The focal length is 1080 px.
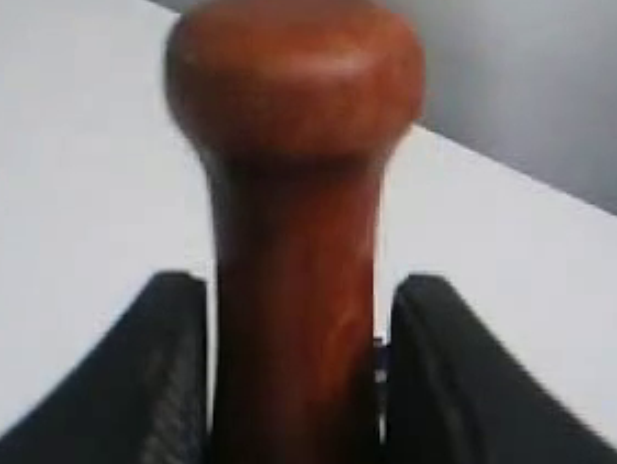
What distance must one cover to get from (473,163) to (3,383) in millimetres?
213

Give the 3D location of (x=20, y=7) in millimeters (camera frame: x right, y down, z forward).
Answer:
(-154, -119, 566)

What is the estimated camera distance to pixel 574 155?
56.0 centimetres

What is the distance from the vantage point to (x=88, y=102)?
0.49 metres

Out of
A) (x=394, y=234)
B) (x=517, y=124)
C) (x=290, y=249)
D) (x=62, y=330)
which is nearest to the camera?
(x=290, y=249)

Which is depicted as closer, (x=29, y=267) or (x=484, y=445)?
(x=484, y=445)

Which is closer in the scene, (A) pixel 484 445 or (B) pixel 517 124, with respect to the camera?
(A) pixel 484 445

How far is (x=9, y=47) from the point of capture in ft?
1.74

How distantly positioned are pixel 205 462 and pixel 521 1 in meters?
0.46

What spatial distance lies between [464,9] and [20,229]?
0.870ft

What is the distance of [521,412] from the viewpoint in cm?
8.9

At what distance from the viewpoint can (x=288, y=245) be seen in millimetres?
103

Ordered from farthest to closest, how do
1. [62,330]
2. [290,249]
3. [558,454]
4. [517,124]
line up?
[517,124] > [62,330] > [290,249] > [558,454]

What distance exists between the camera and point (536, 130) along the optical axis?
1.858 ft

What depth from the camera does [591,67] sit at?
53.2 cm

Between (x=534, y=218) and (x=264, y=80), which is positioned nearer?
(x=264, y=80)

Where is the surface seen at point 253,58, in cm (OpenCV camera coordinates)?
(-0.5, -1.5, 9.4)

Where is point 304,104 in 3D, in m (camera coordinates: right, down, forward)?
(0.000, -0.011, 0.093)

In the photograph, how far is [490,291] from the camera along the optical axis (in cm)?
38.9

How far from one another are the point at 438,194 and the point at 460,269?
0.05m

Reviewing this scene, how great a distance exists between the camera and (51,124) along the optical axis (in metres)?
0.47

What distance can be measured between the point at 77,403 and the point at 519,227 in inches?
13.68

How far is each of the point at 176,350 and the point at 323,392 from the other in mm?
17
